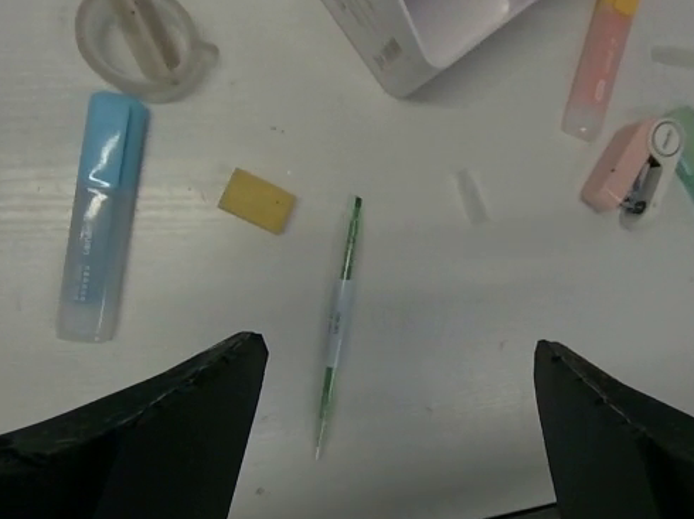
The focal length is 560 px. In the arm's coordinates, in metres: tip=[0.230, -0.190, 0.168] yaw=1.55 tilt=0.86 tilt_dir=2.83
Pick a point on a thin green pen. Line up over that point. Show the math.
Thin green pen: pixel (336, 323)
Where the gripper would land: (311, 298)
Offset right in the picture ≈ 0.013 m
Offset up in the picture ≈ -0.013 m
Picture right, in the arm's axes = (cos(yaw), sin(yaw)) = (cos(1.55), sin(1.55)) = (0.021, 1.000)
Picture up, in the arm's axes = (-sin(yaw), cos(yaw)) = (-1.000, 0.021)
Move = offset right * picture right + offset up * picture up = 0.013 * (0.021, 1.000) + (-0.013) * (-1.000, 0.021) = (0.013, 0.013) m
Target = tip + move = (0.230, -0.190) + (0.013, 0.013) = (0.243, -0.177) m
Distance to move = sqrt(0.013^2 + 0.013^2) = 0.018 m
Already lined up (within 0.02 m)? 0.018 < 0.02, so yes
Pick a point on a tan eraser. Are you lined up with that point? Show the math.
Tan eraser: pixel (258, 201)
Where the gripper would land: (311, 298)
Offset right in the picture ≈ -0.028 m
Offset up in the picture ≈ 0.050 m
Picture right, in the arm's axes = (cos(yaw), sin(yaw)) = (cos(1.55), sin(1.55)) = (0.021, 1.000)
Picture up, in the arm's axes = (-sin(yaw), cos(yaw)) = (-1.000, 0.021)
Move = offset right * picture right + offset up * picture up = -0.028 * (0.021, 1.000) + 0.050 * (-1.000, 0.021) = (-0.051, -0.027) m
Target = tip + move = (0.230, -0.190) + (-0.051, -0.027) = (0.179, -0.217) m
Distance to move = sqrt((-0.051)^2 + (-0.027)^2) = 0.058 m
Lined up (within 0.02 m)? 0.058 >= 0.02, so no
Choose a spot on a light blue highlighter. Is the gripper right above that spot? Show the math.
Light blue highlighter: pixel (99, 214)
Where the gripper would land: (311, 298)
Offset right in the picture ≈ -0.100 m
Offset up in the picture ≈ 0.043 m
Picture right, in the arm's axes = (cos(yaw), sin(yaw)) = (cos(1.55), sin(1.55)) = (0.021, 1.000)
Picture up, in the arm's axes = (-sin(yaw), cos(yaw)) = (-1.000, 0.021)
Move = offset right * picture right + offset up * picture up = -0.100 * (0.021, 1.000) + 0.043 * (-1.000, 0.021) = (-0.045, -0.099) m
Target = tip + move = (0.230, -0.190) + (-0.045, -0.099) = (0.185, -0.289) m
Distance to move = sqrt((-0.045)^2 + (-0.099)^2) = 0.109 m
Lined up (within 0.02 m)? 0.109 >= 0.02, so no
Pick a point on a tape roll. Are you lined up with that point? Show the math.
Tape roll: pixel (94, 45)
Where the gripper would land: (311, 298)
Offset right in the picture ≈ -0.098 m
Offset up in the picture ≈ 0.117 m
Picture right, in the arm's axes = (cos(yaw), sin(yaw)) = (cos(1.55), sin(1.55)) = (0.021, 1.000)
Picture up, in the arm's axes = (-sin(yaw), cos(yaw)) = (-1.000, 0.021)
Move = offset right * picture right + offset up * picture up = -0.098 * (0.021, 1.000) + 0.117 * (-1.000, 0.021) = (-0.119, -0.096) m
Target = tip + move = (0.230, -0.190) + (-0.119, -0.096) = (0.111, -0.286) m
Distance to move = sqrt((-0.119)^2 + (-0.096)^2) = 0.153 m
Lined up (within 0.02 m)? 0.153 >= 0.02, so no
